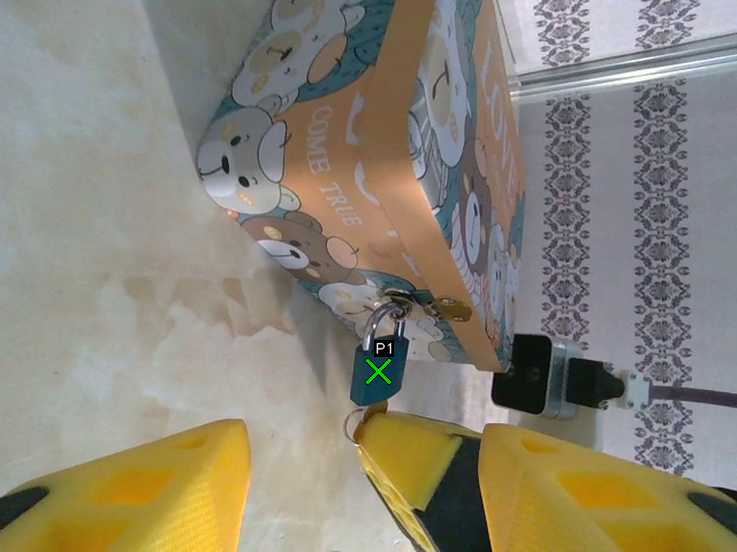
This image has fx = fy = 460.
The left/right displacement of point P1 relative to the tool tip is 0.6 cm to the right.
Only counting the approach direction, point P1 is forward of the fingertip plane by 7.8 cm.
